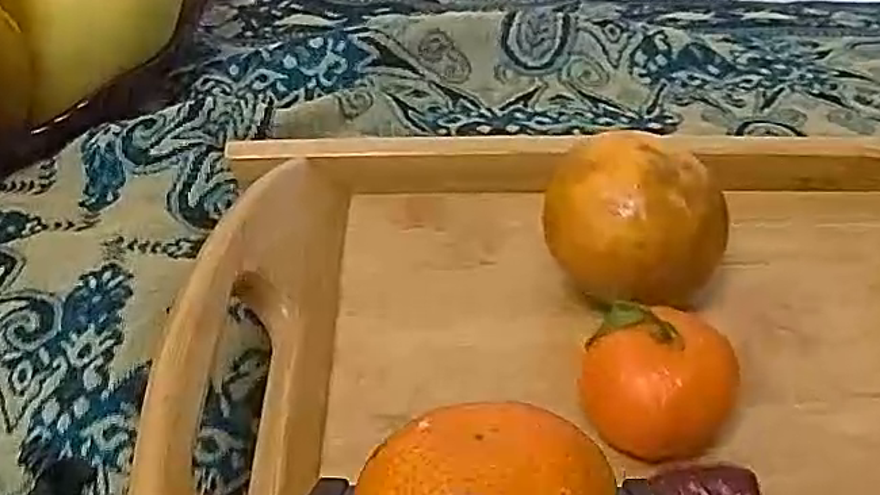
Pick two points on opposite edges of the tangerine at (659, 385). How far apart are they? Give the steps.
Real size: about 3.9 cm
Endpoints: (580, 373), (738, 398)
Apparent size = sqrt((738 - 580)^2 + (398 - 373)^2) = 160 px
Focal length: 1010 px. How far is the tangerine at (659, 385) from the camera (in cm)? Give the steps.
Distance = focal length * real size / apparent size = 1010 * 3.9 / 160 = 24.6 cm
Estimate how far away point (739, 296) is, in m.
0.304
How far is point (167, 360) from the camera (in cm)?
22.8
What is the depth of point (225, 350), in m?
0.288
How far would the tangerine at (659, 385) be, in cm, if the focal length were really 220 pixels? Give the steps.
Distance = focal length * real size / apparent size = 220 * 3.9 / 160 = 5.4 cm
